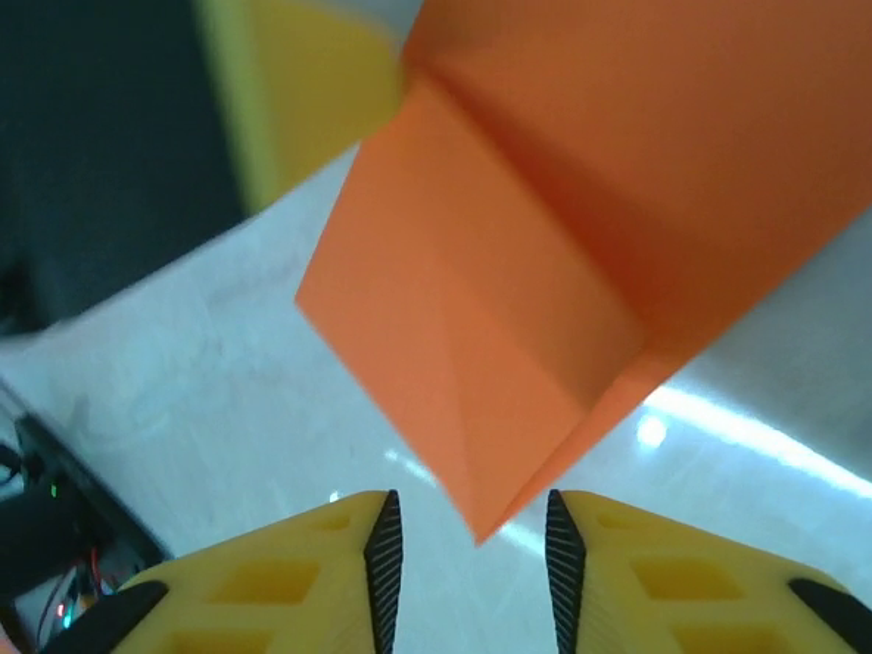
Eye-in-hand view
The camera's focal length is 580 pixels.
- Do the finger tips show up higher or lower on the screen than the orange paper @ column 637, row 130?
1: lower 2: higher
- 1
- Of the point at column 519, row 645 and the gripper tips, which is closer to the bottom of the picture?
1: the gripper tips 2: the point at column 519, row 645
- 2
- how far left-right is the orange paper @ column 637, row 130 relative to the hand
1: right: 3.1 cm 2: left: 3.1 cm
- 1
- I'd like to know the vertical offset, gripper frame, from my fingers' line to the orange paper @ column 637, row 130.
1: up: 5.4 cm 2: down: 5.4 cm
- 1
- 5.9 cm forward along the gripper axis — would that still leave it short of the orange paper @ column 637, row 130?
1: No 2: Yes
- 1
